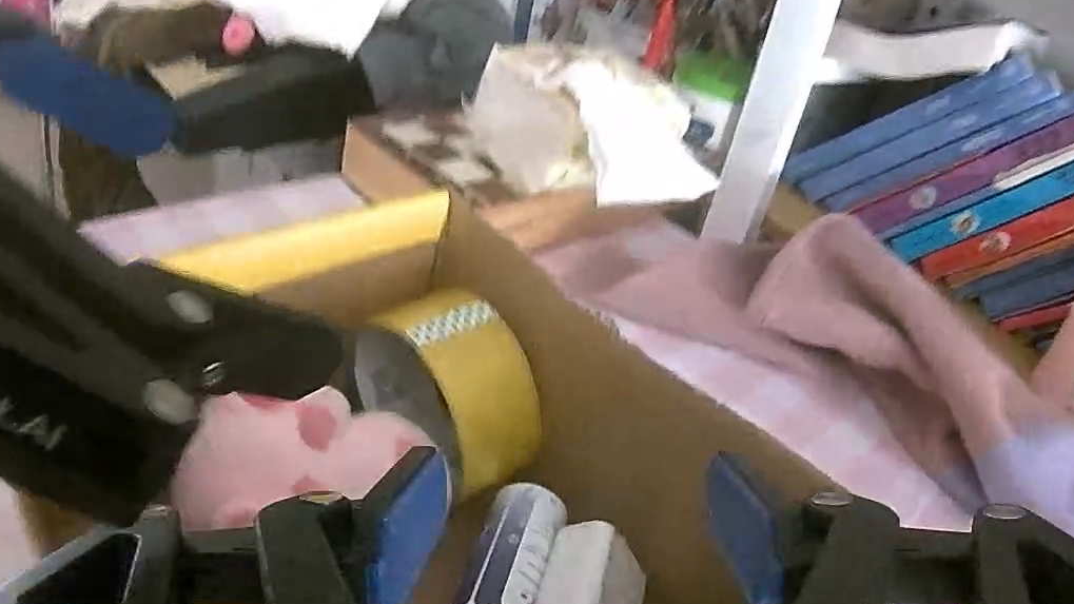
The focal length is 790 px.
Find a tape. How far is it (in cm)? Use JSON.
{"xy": [473, 382], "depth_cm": 30.7}
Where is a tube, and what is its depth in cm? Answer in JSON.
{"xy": [510, 561], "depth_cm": 28.6}
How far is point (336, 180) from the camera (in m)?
0.563
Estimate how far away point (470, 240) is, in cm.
33.6
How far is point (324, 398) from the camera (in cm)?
27.4
